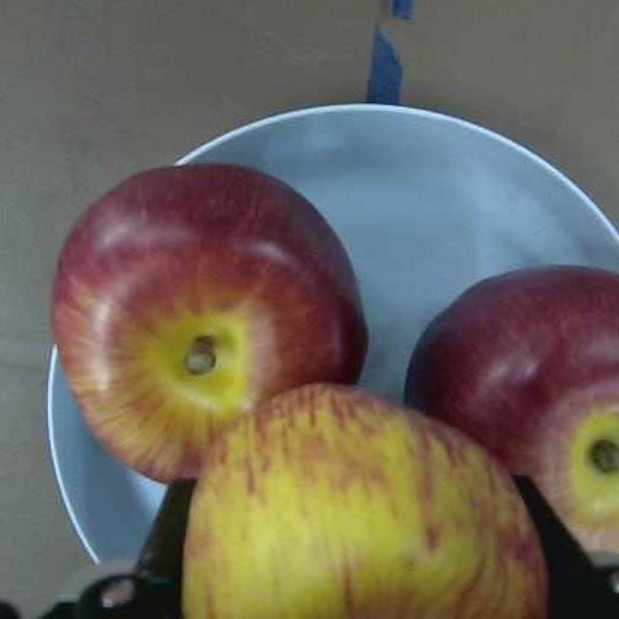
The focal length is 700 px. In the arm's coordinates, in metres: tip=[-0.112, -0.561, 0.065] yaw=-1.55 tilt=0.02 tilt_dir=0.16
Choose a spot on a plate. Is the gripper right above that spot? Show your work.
Plate: at (438, 206)
Going straight down, the gripper lands at: (336, 423)
Offset right in the image ≈ 0.030 m
Offset up in the image ≈ 0.069 m
Image right, in the arm's axes = (cos(yaw), sin(yaw)) = (cos(-1.55), sin(-1.55)) = (0.021, -1.000)
Image up, in the arm's axes = (-sin(yaw), cos(yaw)) = (1.000, 0.021)
Move = offset right * image right + offset up * image up = 0.030 * (0.021, -1.000) + 0.069 * (1.000, 0.021) = (0.070, -0.029) m
New position = tip + move = (-0.112, -0.561) + (0.070, -0.029) = (-0.042, -0.590) m
Length of the move = sqrt(0.070^2 + (-0.029)^2) = 0.076 m
Lined up (within 0.02 m)? 0.076 >= 0.02, so no
